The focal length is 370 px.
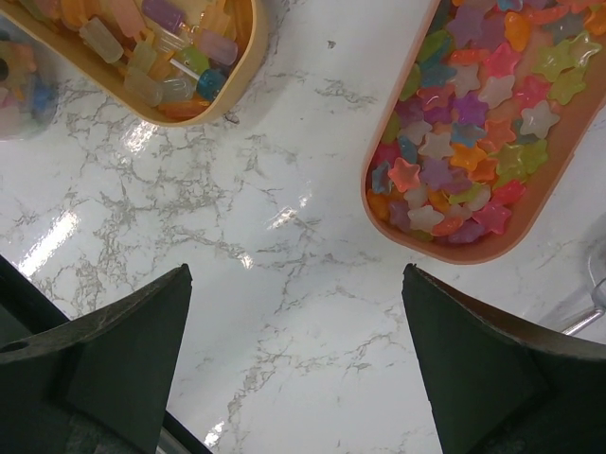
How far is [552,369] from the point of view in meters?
0.062

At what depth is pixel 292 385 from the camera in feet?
1.024

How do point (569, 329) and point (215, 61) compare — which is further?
point (569, 329)

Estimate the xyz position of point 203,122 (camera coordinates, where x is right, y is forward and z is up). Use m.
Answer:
(-0.062, 0.233, 0.067)

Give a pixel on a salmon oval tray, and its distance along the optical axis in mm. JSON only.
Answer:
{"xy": [473, 254], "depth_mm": 224}

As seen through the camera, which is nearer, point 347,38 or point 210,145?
point 347,38

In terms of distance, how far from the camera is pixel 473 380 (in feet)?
0.297

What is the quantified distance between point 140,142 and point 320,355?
0.215m

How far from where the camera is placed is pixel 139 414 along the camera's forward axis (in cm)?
10.3

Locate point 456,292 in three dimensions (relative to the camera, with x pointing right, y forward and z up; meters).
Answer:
(0.048, 0.115, -0.020)

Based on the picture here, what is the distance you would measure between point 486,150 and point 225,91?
16.4cm

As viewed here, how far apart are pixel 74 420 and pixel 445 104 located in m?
0.232

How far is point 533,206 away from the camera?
0.695 ft

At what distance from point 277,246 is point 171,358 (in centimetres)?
15.7

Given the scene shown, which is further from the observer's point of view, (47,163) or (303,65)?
(47,163)

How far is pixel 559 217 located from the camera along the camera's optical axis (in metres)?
0.248

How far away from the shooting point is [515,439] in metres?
0.075

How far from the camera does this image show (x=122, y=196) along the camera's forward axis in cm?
28.3
